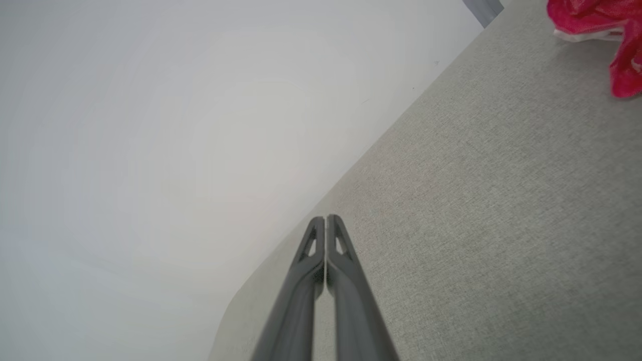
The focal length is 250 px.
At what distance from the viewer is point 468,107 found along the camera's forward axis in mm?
270

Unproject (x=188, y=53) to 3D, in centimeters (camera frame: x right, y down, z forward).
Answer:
(-25.9, -25.1, 47.7)

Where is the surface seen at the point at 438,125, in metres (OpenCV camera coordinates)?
(0.142, -0.068, 0.298)

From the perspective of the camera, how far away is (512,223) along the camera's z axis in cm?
17.1

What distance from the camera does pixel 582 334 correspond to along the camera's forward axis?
0.390 feet

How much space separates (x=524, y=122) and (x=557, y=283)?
0.426 feet

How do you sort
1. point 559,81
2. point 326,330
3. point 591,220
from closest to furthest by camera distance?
point 591,220 → point 559,81 → point 326,330

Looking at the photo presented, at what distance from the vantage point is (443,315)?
0.592 feet

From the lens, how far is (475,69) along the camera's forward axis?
0.988 ft

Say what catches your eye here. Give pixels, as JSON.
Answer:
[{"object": "garment", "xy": [601, 20]}]

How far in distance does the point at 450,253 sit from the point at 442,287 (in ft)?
0.087

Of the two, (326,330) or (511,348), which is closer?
(511,348)

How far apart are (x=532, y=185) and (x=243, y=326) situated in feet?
1.720

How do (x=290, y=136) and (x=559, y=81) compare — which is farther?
(x=290, y=136)

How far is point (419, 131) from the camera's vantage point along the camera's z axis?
0.324m

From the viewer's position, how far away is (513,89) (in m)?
0.230

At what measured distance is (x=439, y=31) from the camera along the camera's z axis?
49.9 centimetres

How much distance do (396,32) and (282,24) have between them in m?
0.232
